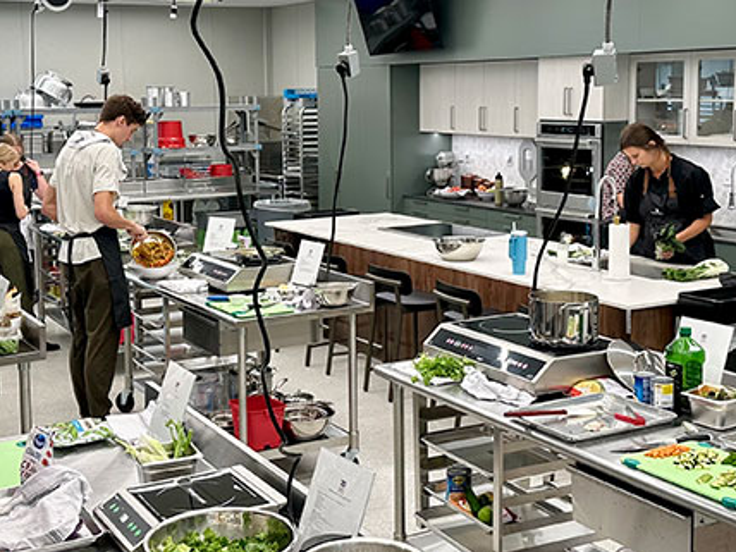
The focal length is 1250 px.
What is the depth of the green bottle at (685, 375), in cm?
343.9
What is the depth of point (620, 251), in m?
5.805
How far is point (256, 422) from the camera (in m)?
5.688
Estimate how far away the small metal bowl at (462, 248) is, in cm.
677.7
